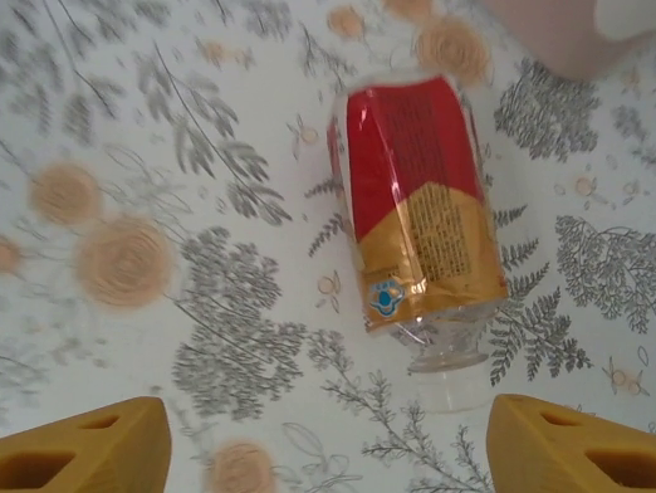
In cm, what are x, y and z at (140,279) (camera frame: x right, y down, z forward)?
(-8.4, 1.5, 22.1)

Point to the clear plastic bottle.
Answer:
[419,209]

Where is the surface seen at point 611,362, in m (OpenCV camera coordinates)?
(0.138, 0.057, 0.241)

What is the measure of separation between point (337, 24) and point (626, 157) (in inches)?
6.64

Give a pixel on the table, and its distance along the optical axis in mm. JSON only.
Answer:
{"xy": [112, 91], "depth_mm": 234}

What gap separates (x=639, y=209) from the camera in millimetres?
258

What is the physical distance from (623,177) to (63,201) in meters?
0.28

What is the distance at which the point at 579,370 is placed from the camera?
23.9 cm

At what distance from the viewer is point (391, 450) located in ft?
0.73

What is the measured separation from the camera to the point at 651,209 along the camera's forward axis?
25.9 cm

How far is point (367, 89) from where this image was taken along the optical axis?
18.8 cm

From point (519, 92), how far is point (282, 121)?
12.7cm

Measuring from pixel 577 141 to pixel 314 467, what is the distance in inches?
8.25

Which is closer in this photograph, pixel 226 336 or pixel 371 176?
pixel 371 176

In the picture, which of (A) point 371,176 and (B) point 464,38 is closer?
(A) point 371,176

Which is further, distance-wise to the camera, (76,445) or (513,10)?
(513,10)

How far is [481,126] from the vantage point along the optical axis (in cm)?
25.5

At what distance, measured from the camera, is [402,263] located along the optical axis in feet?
0.60

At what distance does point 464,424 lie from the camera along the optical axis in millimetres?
227
